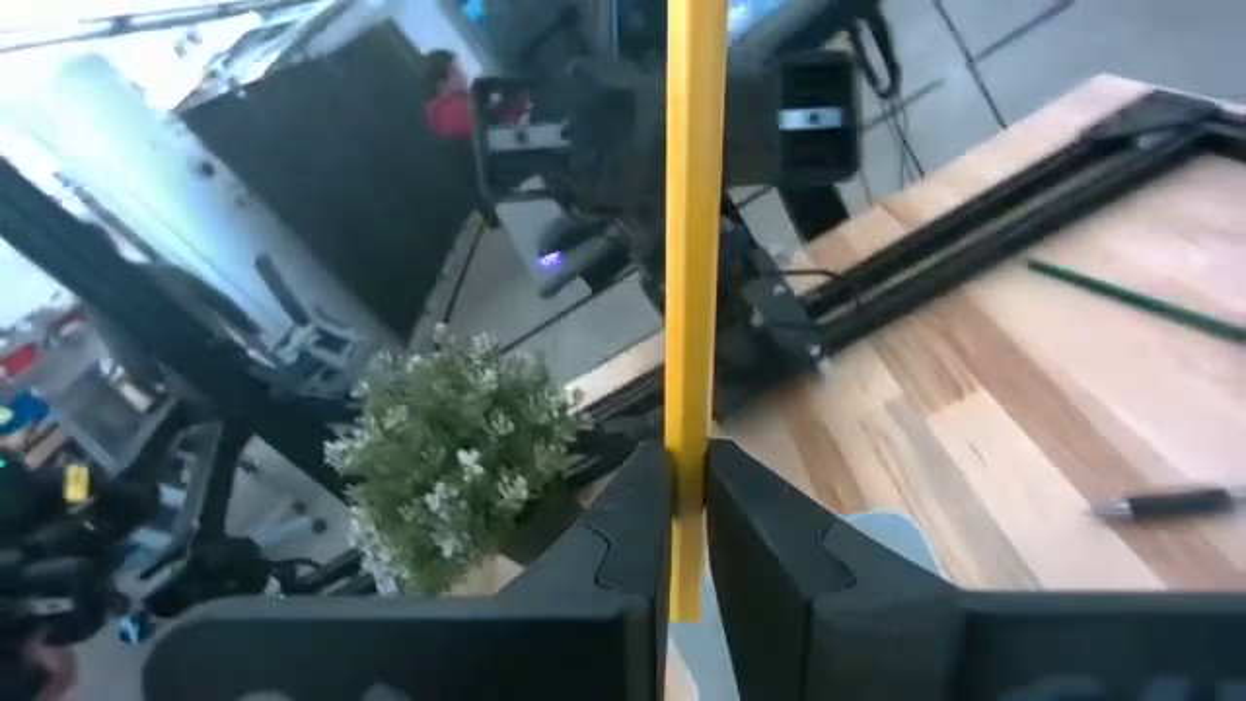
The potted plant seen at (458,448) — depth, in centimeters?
41.8 cm
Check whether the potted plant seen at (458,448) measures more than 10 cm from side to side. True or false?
True
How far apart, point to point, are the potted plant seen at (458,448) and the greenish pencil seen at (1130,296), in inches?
17.5 in
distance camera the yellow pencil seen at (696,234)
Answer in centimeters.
8.6 cm
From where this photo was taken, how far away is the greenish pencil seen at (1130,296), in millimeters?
399 mm
